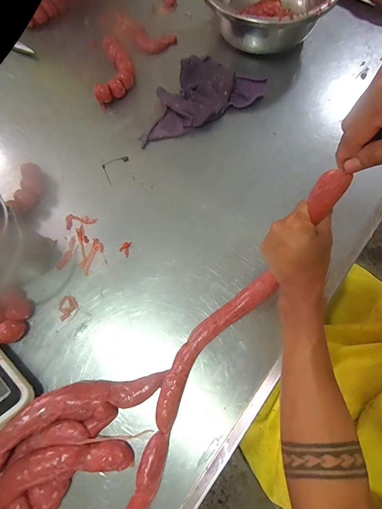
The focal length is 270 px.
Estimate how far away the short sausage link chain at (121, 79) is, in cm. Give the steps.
Edge pixels: (116, 39), (103, 108)
Physical size ≈ 16.1 cm
Size in pixels = √((116 − 103)² + (108 − 39)²) = 70 px
Distance = focal length × physical size / size in pixels = 270 × 16.1 / 70 = 62.1 cm
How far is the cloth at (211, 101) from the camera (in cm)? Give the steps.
Edge pixels: (141, 138), (267, 80)
Physical size ≈ 29.9 cm
Size in pixels = √((267 − 141)² + (138 − 80)²) = 139 px
Distance = focal length × physical size / size in pixels = 270 × 29.9 / 139 = 58.1 cm
